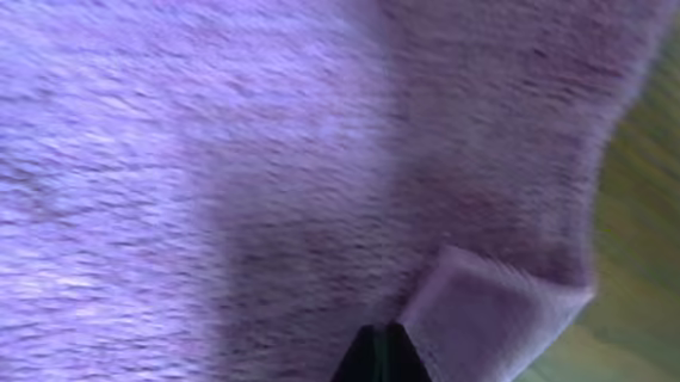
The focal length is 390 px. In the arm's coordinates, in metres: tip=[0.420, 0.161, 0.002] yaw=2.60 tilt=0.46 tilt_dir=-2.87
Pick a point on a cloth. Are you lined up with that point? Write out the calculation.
Cloth: pixel (260, 147)
Spot straight below the gripper: (370, 345)
Error right in the picture ≈ -0.025 m
Error up in the picture ≈ 0.050 m
Picture right, in the arm's axes = (cos(yaw), sin(yaw)) = (cos(2.60), sin(2.60)) = (-0.857, 0.516)
Picture up, in the arm's axes = (-sin(yaw), cos(yaw)) = (-0.516, -0.857)
Move = error right × picture right + error up × picture up = -0.025 × (-0.857, 0.516) + 0.050 × (-0.516, -0.857) = (-0.004, -0.056) m
New position = tip + move = (0.420, 0.161) + (-0.004, -0.056) = (0.416, 0.105) m
Length of the move = √((-0.004)² + (-0.056)²) = 0.056 m
Lined up (within 0.02 m)? 0.056 ≥ 0.02, so no
